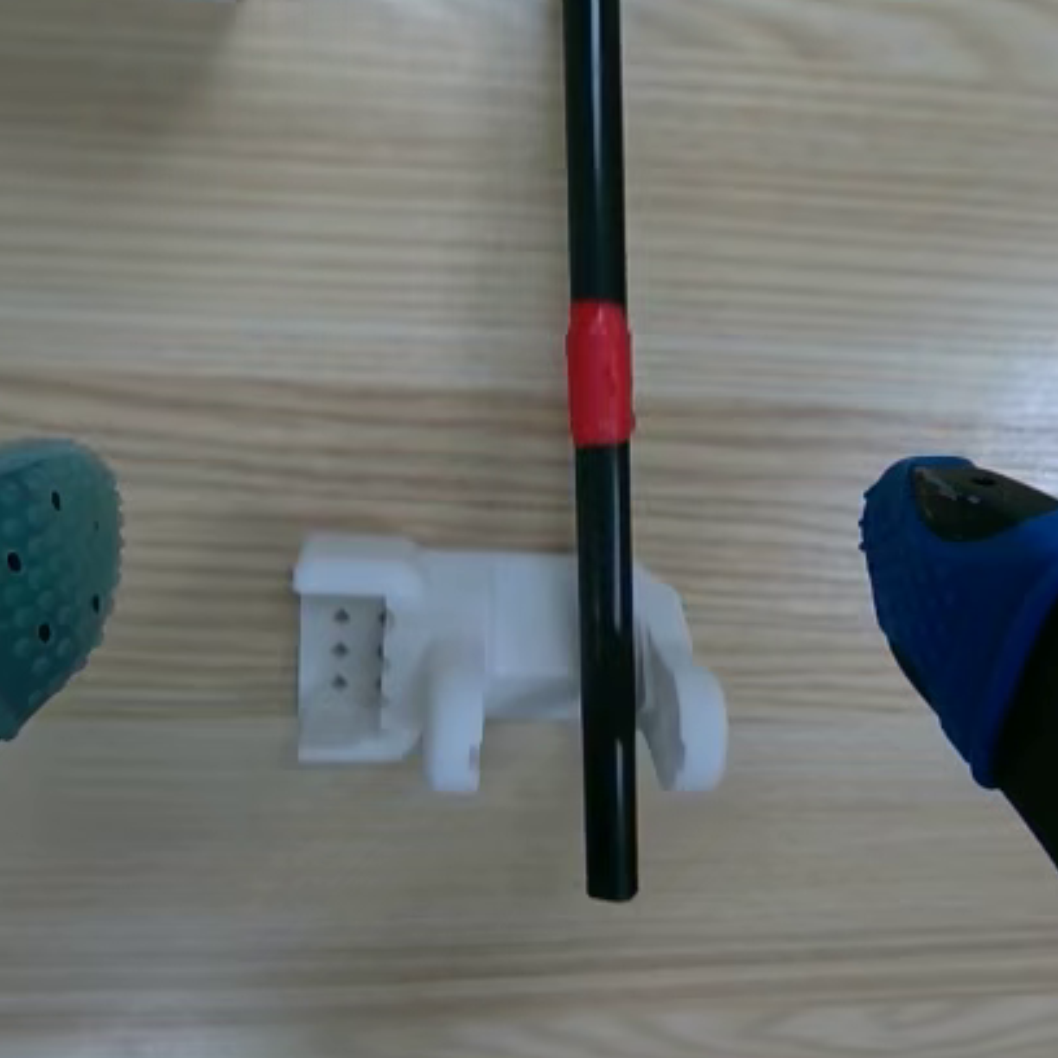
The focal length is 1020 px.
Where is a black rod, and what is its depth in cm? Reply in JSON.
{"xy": [592, 149], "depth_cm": 20.2}
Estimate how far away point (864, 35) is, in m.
0.23
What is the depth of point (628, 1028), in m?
0.28
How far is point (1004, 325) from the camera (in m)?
0.25
